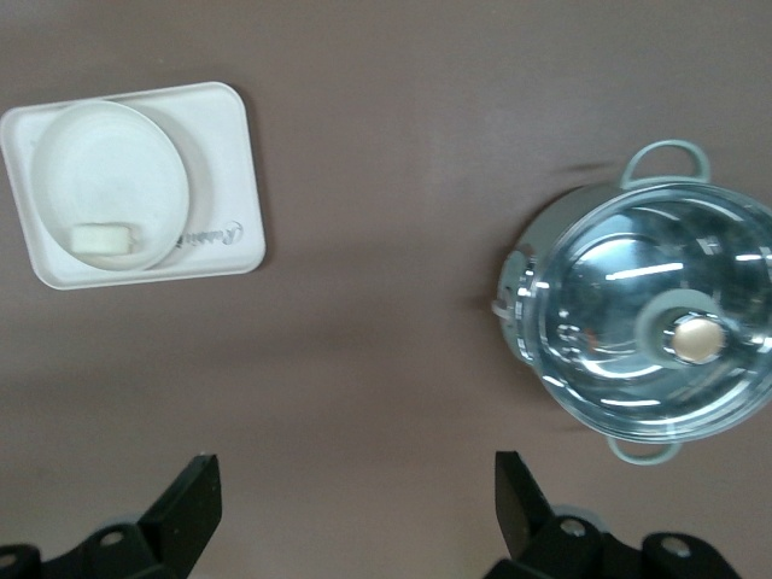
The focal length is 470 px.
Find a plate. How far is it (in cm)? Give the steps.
Position in the image: (109, 171)
Opposite edges: (109, 101), (109, 269)
Size in the image = 269 - 101 = 168 px
Actual size: about 20.2 cm
Distance = focal length * actual size / size in the image = 470 * 20.2 / 168 = 56.5 cm
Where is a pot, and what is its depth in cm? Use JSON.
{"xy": [591, 319], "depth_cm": 49.3}
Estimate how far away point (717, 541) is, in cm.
59.5
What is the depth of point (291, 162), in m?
0.546
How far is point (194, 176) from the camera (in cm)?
55.6
